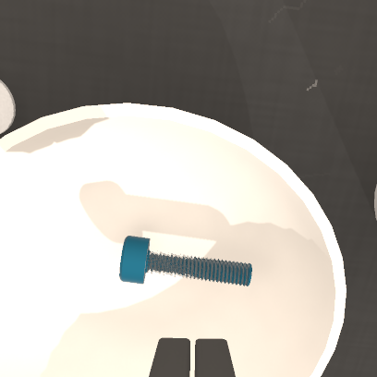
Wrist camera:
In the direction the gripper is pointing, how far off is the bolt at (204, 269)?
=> 4.5 centimetres
